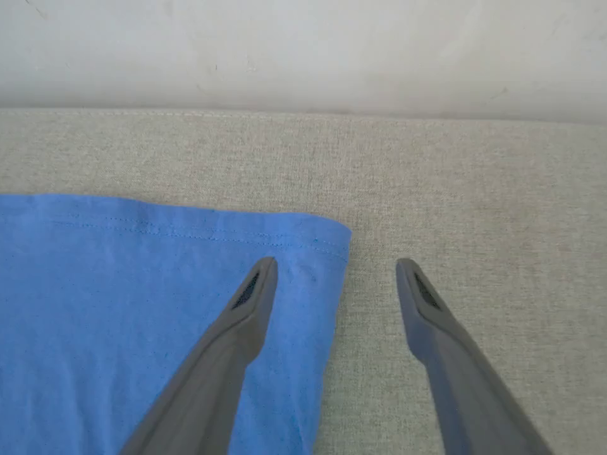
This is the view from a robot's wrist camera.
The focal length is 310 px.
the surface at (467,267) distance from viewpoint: 164 millimetres.
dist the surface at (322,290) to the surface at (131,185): 129 millimetres.
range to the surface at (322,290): 163 millimetres.
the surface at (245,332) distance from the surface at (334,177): 123 millimetres.
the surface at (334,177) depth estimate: 187 millimetres.
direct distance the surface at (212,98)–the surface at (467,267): 276 millimetres.
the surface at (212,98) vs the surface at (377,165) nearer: The surface at (377,165).
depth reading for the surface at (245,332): 84 millimetres.
